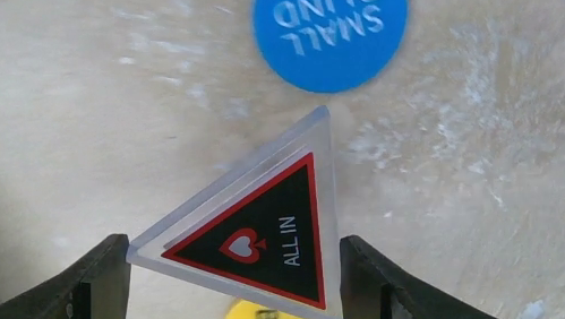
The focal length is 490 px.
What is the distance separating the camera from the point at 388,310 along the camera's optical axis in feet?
0.32

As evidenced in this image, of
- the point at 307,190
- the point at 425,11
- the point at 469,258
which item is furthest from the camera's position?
the point at 469,258

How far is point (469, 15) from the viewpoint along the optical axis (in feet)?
0.56

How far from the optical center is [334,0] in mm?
164

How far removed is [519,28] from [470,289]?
0.325 ft

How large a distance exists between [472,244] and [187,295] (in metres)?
0.12

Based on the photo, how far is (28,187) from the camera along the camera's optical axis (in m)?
0.18

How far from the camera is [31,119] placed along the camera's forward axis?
17.7 cm

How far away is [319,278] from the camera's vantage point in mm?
152

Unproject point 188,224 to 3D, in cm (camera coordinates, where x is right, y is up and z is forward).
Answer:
(-2.9, -2.0, 14.8)

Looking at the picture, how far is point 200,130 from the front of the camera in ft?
0.59

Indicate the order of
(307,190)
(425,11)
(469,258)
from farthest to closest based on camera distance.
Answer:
(469,258) > (425,11) > (307,190)

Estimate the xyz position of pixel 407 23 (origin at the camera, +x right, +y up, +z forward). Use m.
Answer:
(0.041, 0.045, 0.172)

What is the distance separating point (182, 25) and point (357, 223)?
9.7 cm

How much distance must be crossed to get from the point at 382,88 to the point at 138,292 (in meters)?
0.13

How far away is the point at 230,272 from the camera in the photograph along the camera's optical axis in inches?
5.87

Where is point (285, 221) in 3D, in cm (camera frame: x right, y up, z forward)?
(0.1, -1.8, 14.6)

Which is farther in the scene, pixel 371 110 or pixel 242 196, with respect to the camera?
pixel 371 110

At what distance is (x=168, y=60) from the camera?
0.17m

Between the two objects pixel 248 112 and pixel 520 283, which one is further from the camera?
pixel 520 283

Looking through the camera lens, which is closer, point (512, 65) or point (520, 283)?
point (512, 65)

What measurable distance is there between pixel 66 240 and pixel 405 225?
135mm
